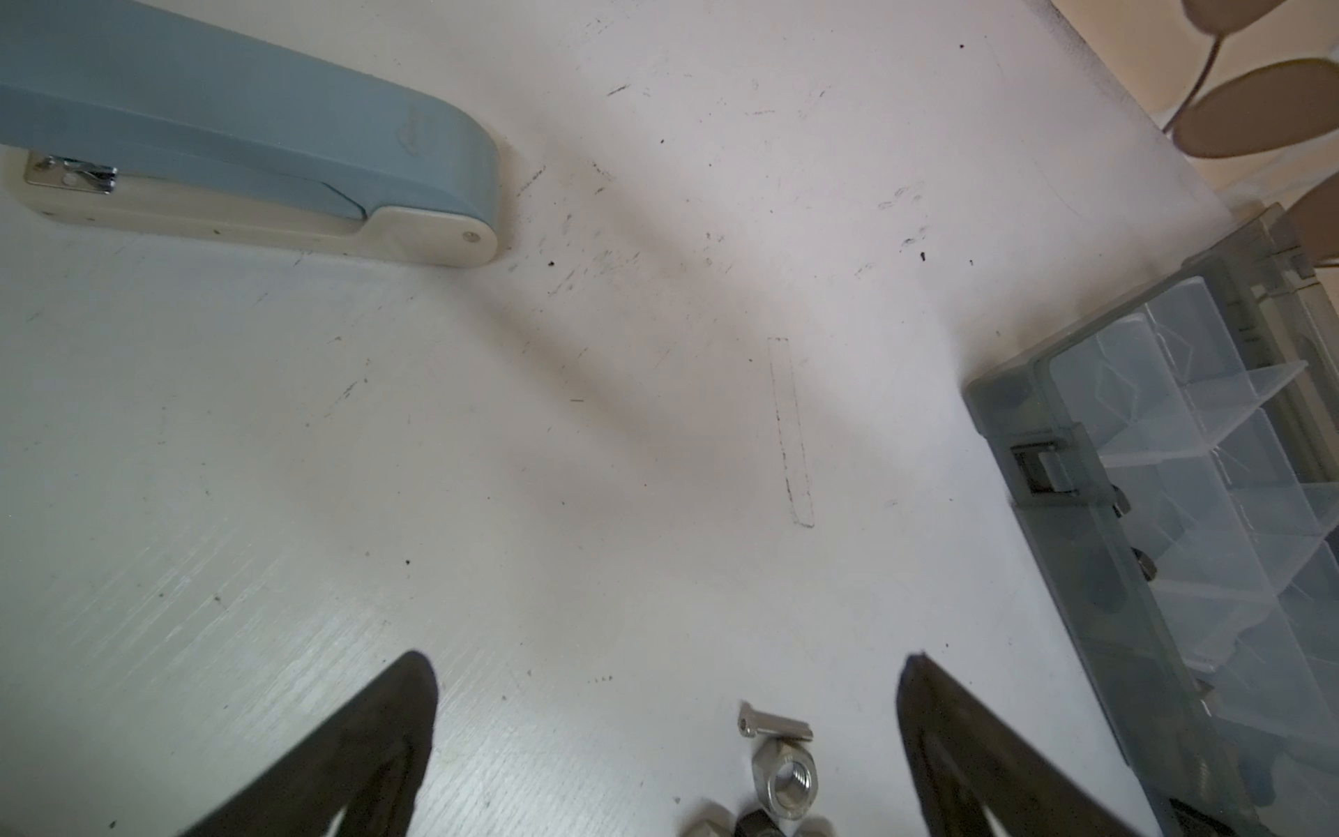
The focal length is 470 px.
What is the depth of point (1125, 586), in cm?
22.2
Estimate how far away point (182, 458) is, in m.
0.161
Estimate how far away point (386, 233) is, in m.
0.175
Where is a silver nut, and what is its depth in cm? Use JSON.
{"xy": [783, 762], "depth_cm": 19.2}
